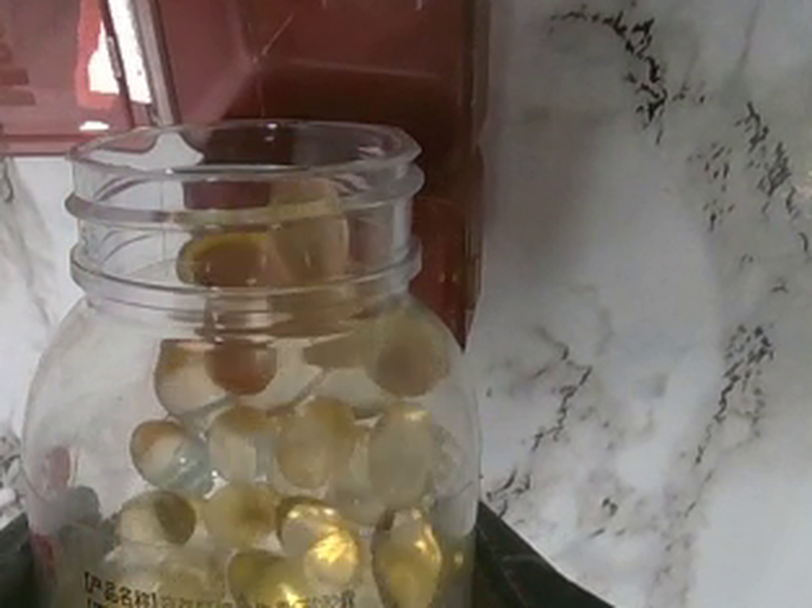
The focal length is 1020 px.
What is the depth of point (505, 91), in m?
0.13
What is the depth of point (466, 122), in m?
0.12
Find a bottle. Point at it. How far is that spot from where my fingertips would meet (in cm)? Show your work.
Where the fingertips would meet: pixel (271, 505), depth ≈ 14.9 cm
Bottle: pixel (252, 461), depth ≈ 9.5 cm
Forward = object depth - fingertip depth = 9.5 - 14.9 = -5.4 cm
Right of the fingertips ≈ 0.1 cm
Down from the fingertips ≈ -1.1 cm
Distance = √(forward² + right² + down²) = √((-5.4)² + 0.1² + (-1.1)²) = 5.5 cm
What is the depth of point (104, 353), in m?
0.10
